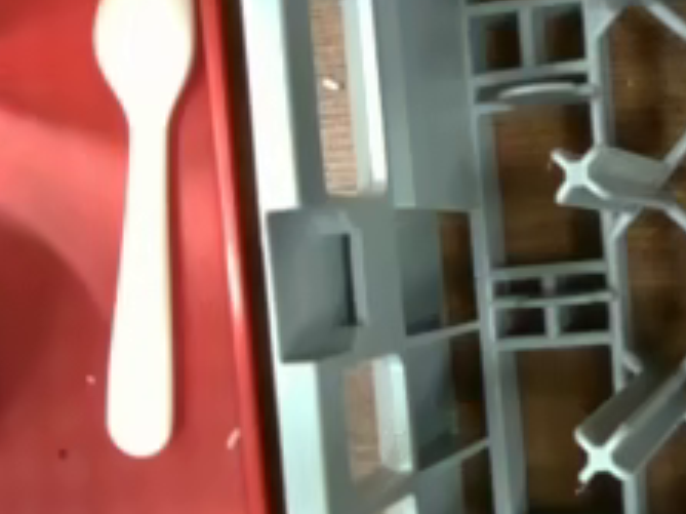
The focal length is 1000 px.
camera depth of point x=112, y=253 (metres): 0.34
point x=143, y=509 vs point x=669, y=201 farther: point x=143, y=509
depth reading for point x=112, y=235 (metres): 0.34
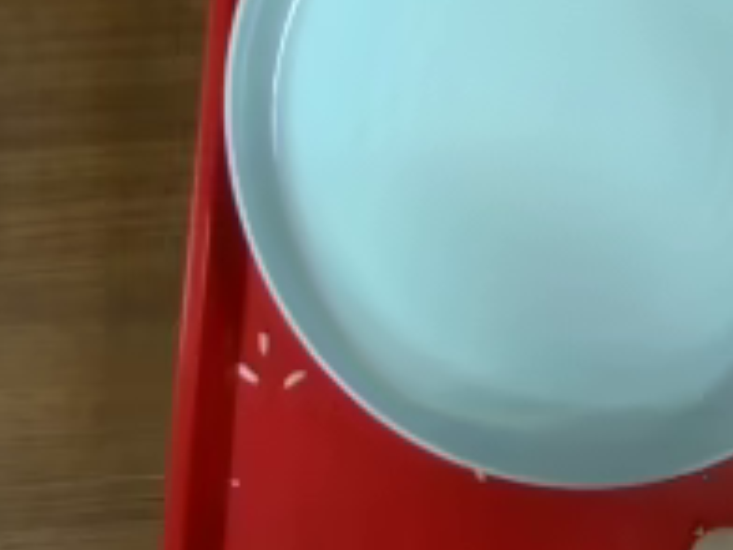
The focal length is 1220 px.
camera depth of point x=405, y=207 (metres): 0.31
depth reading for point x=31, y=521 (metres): 0.31
